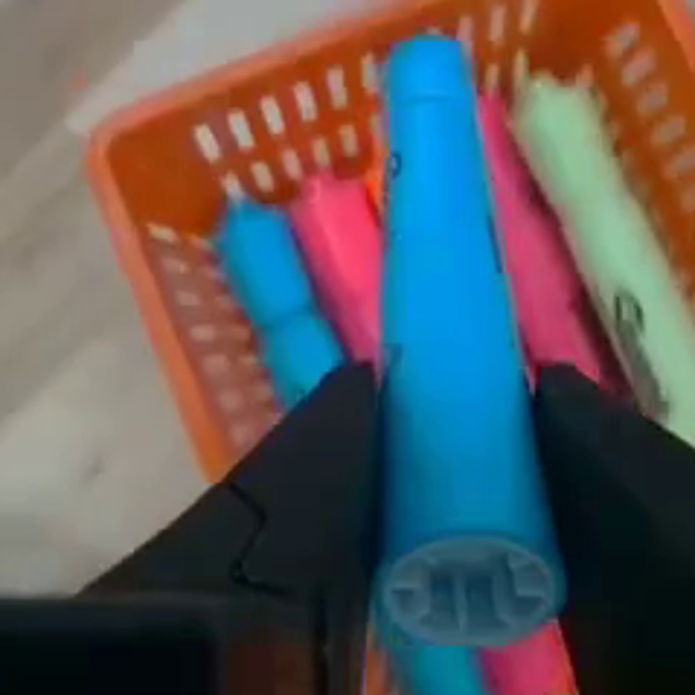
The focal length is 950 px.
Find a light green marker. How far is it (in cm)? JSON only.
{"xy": [652, 330], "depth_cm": 18.3}
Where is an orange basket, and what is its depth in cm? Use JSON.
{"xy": [571, 10], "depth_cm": 19.5}
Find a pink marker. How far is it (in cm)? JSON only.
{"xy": [330, 210], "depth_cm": 20.2}
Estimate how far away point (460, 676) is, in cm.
18.8
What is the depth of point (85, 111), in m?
0.233
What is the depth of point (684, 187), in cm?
19.3
